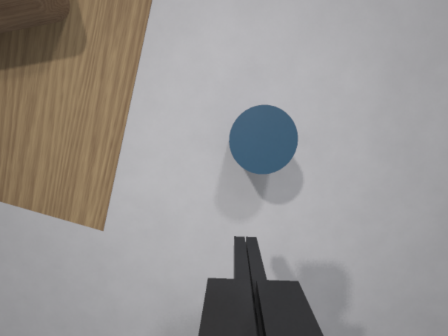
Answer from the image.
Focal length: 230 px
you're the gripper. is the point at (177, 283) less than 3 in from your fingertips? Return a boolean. False
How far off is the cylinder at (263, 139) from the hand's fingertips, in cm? Approximately 8.1 cm
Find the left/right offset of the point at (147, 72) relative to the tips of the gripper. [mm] Left by 98 mm
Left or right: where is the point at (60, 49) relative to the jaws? Left
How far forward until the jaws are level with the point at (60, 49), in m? Approximately 0.128 m
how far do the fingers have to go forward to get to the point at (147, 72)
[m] Approximately 0.129 m
